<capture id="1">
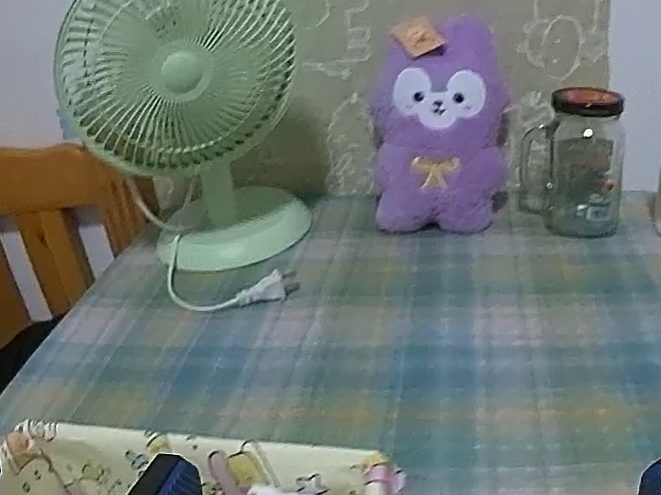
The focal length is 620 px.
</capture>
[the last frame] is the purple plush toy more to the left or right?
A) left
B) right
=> B)
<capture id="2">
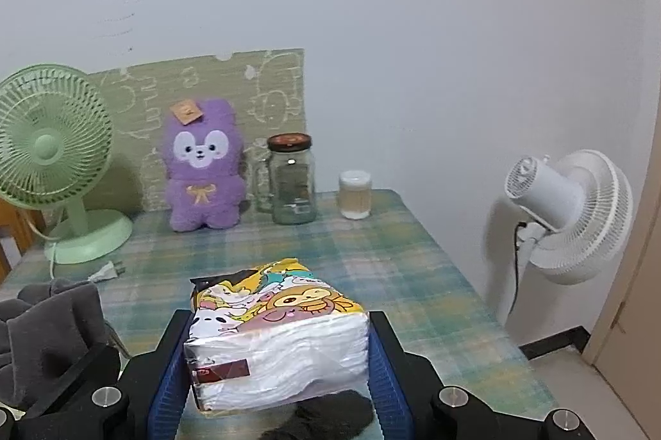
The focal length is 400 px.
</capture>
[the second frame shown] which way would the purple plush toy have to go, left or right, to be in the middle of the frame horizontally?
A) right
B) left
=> A)
